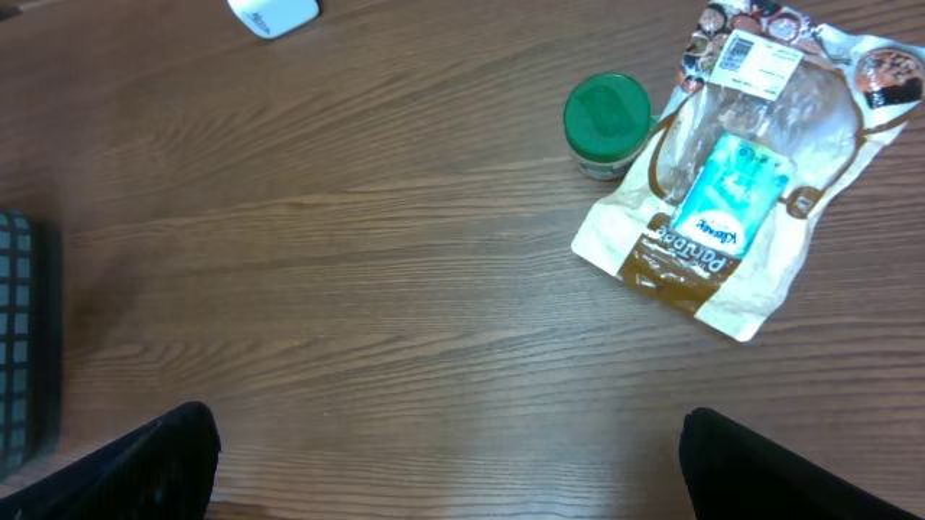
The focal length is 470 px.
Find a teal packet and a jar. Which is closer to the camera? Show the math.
Teal packet: at (740, 185), depth ≈ 31.0 cm
Jar: at (609, 107), depth ≈ 35.5 cm
Compare the depths: 31.0 < 35.5
Closer to the camera: teal packet
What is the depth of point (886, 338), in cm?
35.3
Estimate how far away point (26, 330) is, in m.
0.609
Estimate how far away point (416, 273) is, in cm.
48.4
